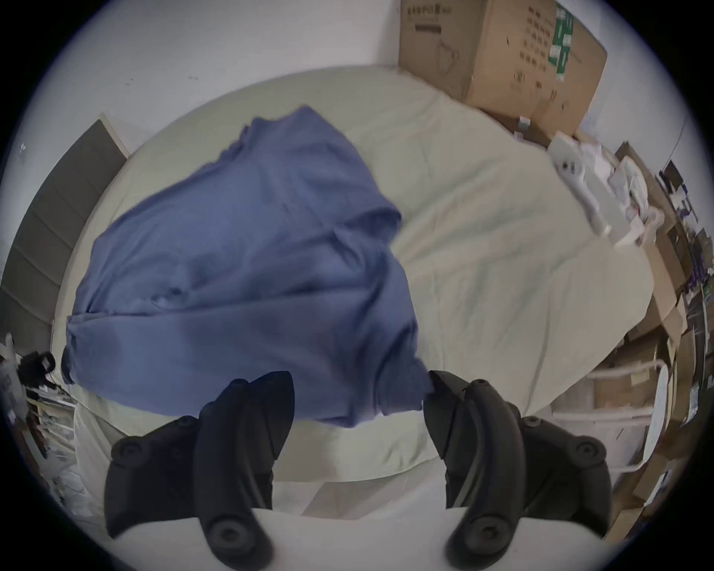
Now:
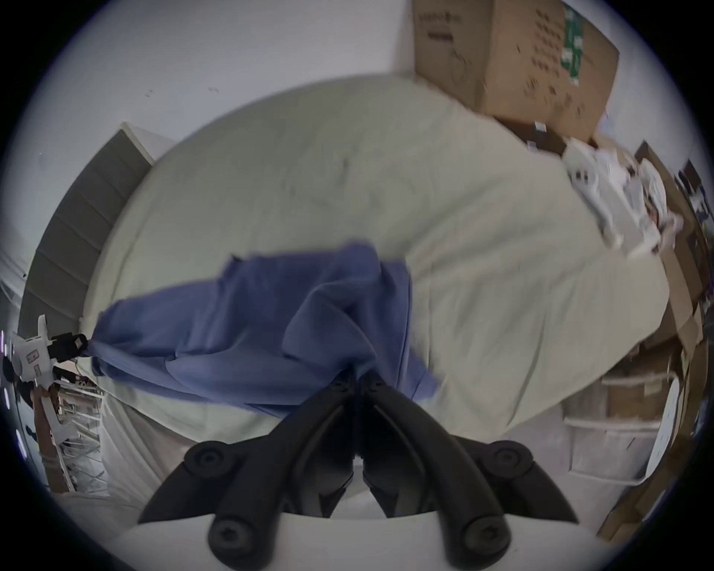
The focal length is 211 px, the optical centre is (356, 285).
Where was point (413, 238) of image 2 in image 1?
[411, 215]
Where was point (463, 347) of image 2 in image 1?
[475, 331]
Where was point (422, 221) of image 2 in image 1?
[418, 198]
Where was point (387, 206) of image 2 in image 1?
[380, 182]
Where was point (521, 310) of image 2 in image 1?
[527, 291]
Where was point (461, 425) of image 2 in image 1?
hidden
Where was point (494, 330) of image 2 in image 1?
[504, 312]
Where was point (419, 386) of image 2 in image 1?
hidden
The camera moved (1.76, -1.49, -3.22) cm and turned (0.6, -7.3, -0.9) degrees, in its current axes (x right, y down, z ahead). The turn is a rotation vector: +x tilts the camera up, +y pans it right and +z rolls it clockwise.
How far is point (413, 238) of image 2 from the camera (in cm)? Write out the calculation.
Match in image 1: (411, 215)
Lens distortion: small
With the camera's turn undone = (411, 215) rotated by (-0.6, 7.3, 0.9) degrees = (442, 216)
Parallax in x = 442 - 413 = 29 px
Pixels from centre = 442 - 356 = 86 px
Depth = (focal length · move right - pixels from centre · move ahead) / parallax = (211 · 1.76 - 86 · (-3.22)) / 29 = (371.36 - (-276.92)) / 29 = 648.28 / 29 = 22.4 cm
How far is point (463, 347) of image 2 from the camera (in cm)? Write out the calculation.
Match in image 1: (475, 331)
Lens distortion: too large to triangulate
Estimated depth ≈ 16.9 cm
